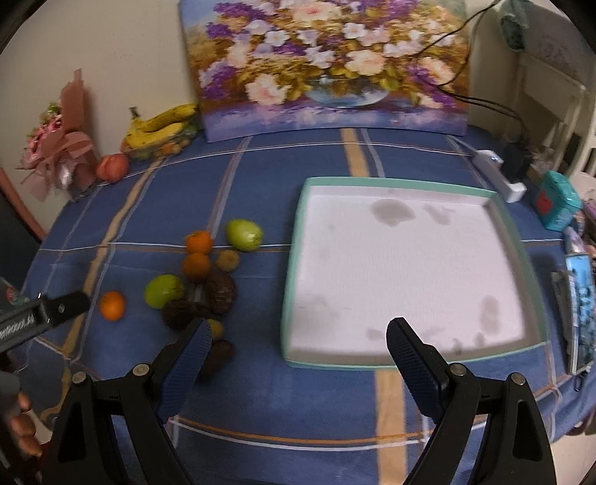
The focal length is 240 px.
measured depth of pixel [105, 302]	22.5 cm.
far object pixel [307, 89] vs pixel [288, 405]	Pixel [307, 89].
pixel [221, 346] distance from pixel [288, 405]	8.2 cm.
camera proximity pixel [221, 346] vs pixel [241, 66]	Pixel [221, 346].
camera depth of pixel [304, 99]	41.0 cm.
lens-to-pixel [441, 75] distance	33.2 cm.
